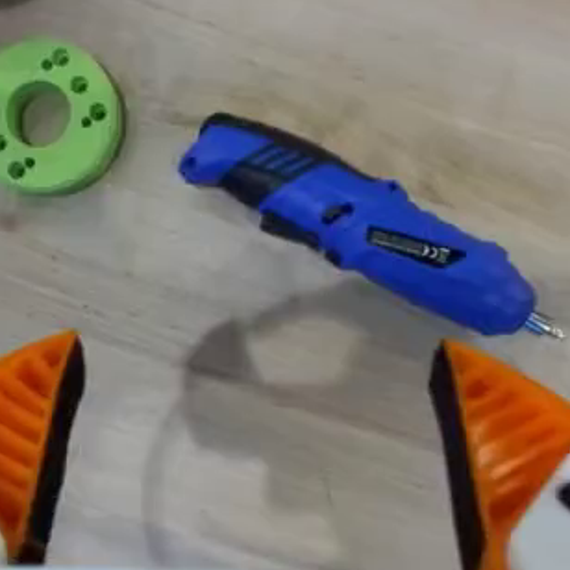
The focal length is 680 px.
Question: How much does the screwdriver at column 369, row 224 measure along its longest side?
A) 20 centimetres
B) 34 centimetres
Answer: A) 20 centimetres

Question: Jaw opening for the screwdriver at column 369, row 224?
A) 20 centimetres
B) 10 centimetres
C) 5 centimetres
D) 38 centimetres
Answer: C) 5 centimetres

